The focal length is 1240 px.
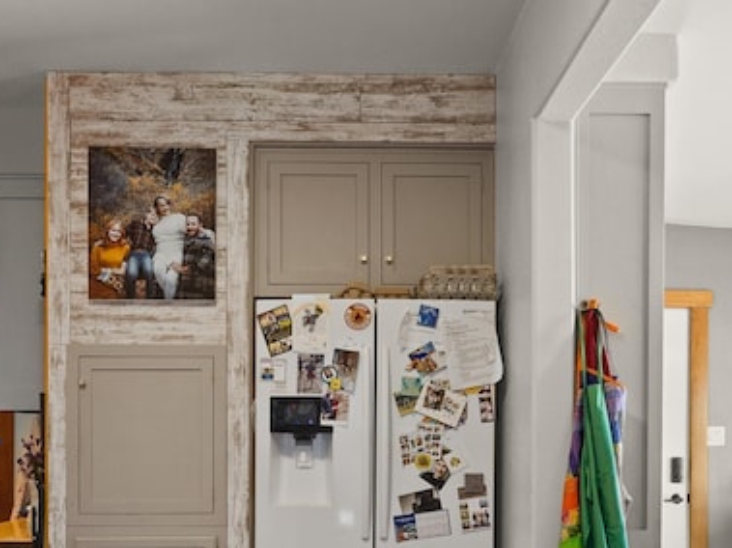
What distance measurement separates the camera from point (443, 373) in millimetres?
4562

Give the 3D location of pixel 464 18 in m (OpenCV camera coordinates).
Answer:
(0.33, -0.85, 4.17)

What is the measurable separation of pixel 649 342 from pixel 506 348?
2.32 feet

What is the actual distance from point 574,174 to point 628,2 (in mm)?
1225

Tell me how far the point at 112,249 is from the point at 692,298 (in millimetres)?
4111

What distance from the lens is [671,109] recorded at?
5069 mm

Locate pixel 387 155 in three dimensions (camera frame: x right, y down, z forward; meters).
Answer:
(0.08, -0.47, 4.96)

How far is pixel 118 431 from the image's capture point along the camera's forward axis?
476cm

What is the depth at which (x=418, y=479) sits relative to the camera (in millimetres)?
4519

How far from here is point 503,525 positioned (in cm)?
465

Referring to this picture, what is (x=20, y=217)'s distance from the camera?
17.9 ft

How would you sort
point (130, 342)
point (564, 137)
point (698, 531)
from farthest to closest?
point (698, 531) > point (130, 342) > point (564, 137)

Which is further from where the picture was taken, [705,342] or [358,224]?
[705,342]

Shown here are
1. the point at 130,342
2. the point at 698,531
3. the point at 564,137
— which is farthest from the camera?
the point at 698,531

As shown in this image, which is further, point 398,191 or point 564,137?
point 398,191

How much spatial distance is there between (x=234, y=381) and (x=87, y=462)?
2.13 ft

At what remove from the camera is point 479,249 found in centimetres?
497

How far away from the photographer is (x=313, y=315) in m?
4.57

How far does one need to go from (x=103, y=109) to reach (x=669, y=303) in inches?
162

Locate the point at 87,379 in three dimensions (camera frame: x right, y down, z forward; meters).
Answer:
(-1.08, 0.41, 4.76)

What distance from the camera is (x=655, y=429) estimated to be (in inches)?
158

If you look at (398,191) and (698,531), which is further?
(698,531)

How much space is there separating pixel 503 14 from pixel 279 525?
1.97 m
